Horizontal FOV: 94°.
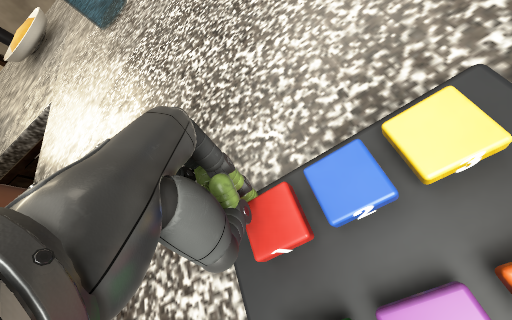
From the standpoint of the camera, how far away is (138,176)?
0.273ft

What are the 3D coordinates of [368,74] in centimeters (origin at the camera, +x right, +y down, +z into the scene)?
(9.4, -7.2, 19.9)

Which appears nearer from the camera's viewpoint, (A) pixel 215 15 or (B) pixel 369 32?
(B) pixel 369 32

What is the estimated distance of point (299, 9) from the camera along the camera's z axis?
269 millimetres

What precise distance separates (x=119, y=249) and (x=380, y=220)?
0.466 feet

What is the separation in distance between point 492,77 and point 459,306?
0.132 meters

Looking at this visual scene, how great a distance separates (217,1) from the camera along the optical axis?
1.221 ft

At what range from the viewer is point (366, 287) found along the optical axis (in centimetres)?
14.0

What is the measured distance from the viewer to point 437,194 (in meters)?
0.138

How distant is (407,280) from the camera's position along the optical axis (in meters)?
0.132

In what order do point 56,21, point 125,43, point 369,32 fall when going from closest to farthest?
1. point 369,32
2. point 125,43
3. point 56,21

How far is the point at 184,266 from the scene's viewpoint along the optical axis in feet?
0.751

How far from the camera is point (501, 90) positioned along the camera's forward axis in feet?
0.457

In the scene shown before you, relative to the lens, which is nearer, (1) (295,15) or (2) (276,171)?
(2) (276,171)

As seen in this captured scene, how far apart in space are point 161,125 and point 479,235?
0.557ft

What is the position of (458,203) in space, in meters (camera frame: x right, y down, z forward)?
(0.112, 0.024, 0.132)

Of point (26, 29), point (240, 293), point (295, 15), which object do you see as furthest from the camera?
point (26, 29)

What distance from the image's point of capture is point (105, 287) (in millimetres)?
64

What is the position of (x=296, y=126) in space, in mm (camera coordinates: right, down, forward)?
(37, -31, 218)

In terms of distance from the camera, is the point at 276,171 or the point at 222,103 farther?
the point at 222,103

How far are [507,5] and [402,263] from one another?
0.190 metres

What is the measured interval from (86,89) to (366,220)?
63.5cm

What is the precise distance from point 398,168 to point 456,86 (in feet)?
0.209
